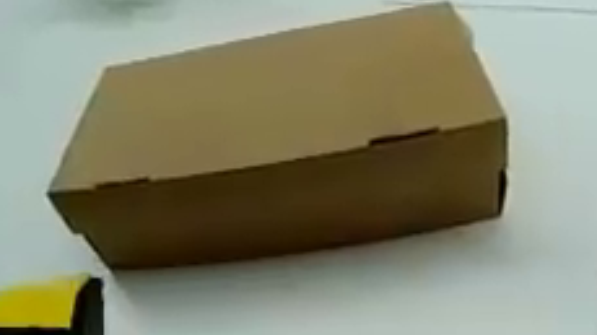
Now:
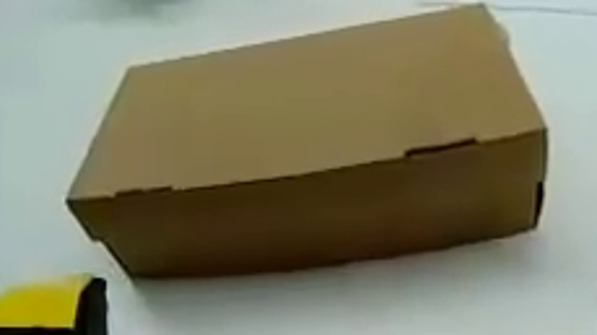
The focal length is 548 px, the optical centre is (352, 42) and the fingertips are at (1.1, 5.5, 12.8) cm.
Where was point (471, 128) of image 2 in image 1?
[433, 119]
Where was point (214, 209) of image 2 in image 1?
[189, 199]
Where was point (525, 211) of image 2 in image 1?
[488, 199]
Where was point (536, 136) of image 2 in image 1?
[495, 125]
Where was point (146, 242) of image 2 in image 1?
[124, 234]
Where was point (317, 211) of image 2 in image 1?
[285, 201]
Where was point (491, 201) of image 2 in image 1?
[454, 190]
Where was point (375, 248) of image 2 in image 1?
[340, 236]
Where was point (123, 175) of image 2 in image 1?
[102, 168]
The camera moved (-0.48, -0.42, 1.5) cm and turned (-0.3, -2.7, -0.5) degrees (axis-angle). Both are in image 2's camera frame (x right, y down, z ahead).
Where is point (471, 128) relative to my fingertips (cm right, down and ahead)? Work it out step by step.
Match in image 1: (433, 119)
Lens distortion: too large to triangulate
Depth ≈ 29.6 cm
Right of the camera ≈ 6.6 cm
Down from the camera ≈ 4.7 cm
From the fingertips = (right, down, depth) - fingertips = (6.6, 4.7, 29.6) - (1.1, 5.5, 12.8) = (5.5, -0.8, 16.8) cm
Would the fingertips close on that exact spot? no
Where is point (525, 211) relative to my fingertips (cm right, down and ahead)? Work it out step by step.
Match in image 1: (488, 199)
Lens distortion: too large to triangulate
Depth ≈ 31.9 cm
Right of the camera ≈ 10.8 cm
Down from the camera ≈ 10.5 cm
From the fingertips = (right, down, depth) - fingertips = (10.8, 10.5, 31.9) - (1.1, 5.5, 12.8) = (9.7, 5.0, 19.1) cm
Would the fingertips close on that exact spot? no
